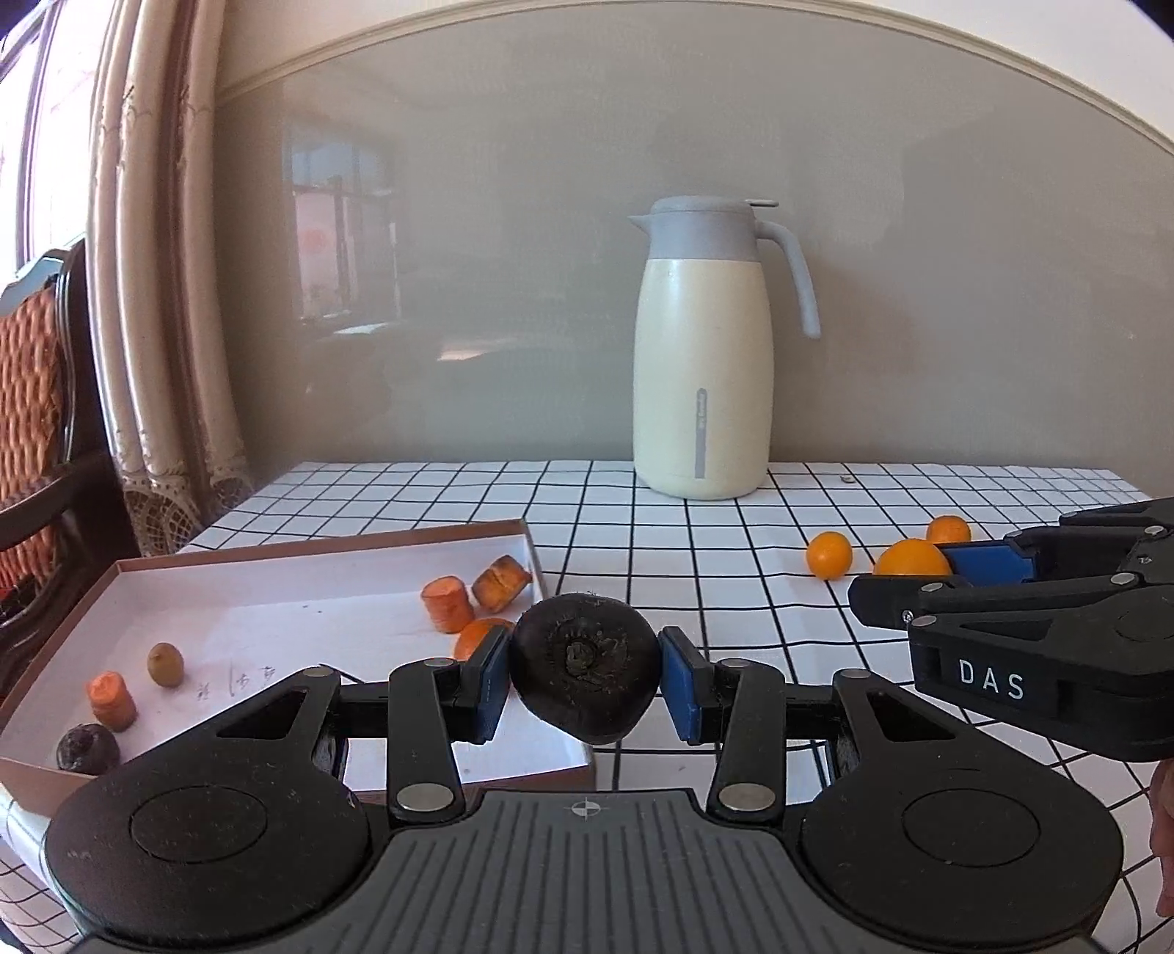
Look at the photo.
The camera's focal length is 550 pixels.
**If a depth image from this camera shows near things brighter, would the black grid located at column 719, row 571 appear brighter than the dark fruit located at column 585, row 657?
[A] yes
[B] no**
[B] no

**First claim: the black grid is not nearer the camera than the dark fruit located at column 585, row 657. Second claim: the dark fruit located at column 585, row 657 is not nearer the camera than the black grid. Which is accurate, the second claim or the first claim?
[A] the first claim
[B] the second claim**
[A] the first claim

